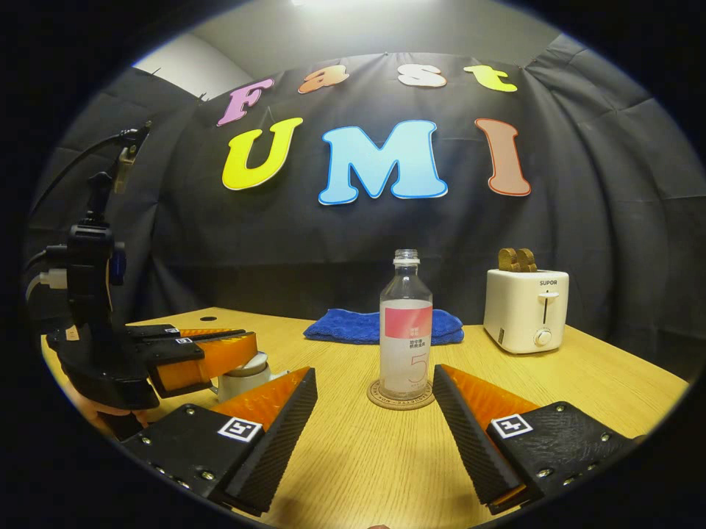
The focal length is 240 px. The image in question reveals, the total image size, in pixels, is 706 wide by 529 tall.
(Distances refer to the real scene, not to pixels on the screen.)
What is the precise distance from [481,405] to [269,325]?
1.994 ft

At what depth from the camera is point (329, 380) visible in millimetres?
310

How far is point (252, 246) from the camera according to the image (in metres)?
0.696

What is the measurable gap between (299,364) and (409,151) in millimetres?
655

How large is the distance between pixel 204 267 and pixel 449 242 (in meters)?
0.818

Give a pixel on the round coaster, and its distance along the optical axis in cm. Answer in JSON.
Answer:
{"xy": [400, 397], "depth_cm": 23.9}

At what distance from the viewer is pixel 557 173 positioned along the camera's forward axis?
1.550ft

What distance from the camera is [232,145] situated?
70.9cm

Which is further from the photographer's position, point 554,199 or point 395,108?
point 395,108

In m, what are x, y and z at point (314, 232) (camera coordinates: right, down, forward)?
(-0.109, -0.102, 0.648)

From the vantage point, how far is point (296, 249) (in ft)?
2.173

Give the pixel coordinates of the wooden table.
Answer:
(355, 471)

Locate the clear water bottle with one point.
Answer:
(404, 339)

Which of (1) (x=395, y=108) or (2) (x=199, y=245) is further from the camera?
(2) (x=199, y=245)

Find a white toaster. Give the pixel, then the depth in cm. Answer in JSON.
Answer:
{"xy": [525, 308], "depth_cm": 30.6}

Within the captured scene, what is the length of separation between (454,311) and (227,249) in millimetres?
743

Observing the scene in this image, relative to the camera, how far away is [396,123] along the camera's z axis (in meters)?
0.595

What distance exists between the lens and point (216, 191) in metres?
0.730

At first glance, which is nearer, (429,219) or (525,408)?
(525,408)

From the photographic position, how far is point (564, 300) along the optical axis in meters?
0.281

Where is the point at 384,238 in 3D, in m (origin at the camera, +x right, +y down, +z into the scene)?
(0.081, -0.078, 0.606)

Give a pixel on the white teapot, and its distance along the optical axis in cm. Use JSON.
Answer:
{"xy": [239, 383], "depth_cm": 19.1}
